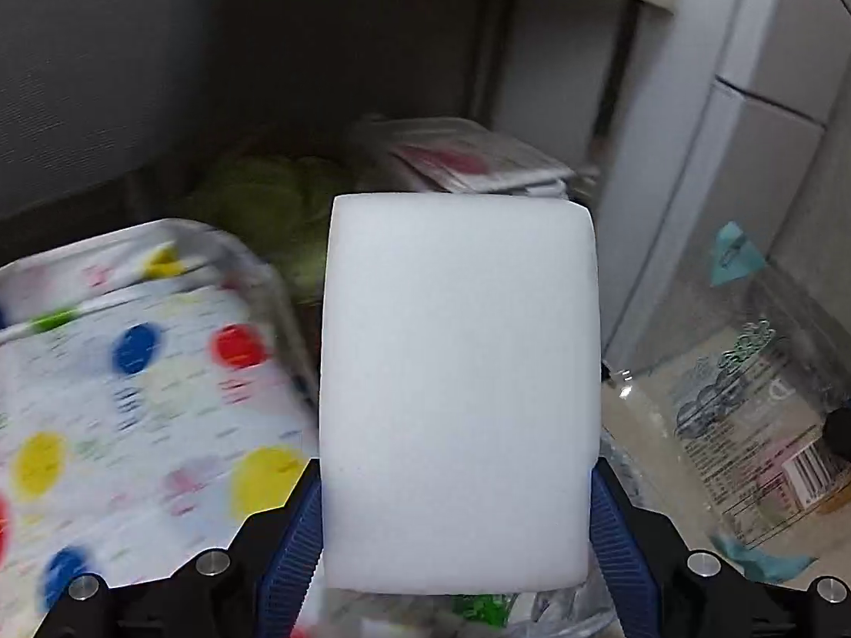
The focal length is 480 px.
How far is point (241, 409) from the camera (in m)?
0.209
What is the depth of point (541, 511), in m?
0.106
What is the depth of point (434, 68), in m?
0.818
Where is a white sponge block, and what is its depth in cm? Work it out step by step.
Pixel: (461, 319)
Opposite edges: (320, 392), (598, 395)
Span in the image = sqrt((598 - 320)^2 + (395 - 392)^2) = 278 px
Real span: about 6.6 cm
Distance from the camera = focal length * real span / span in the image = 480 * 6.6 / 278 = 11.4 cm
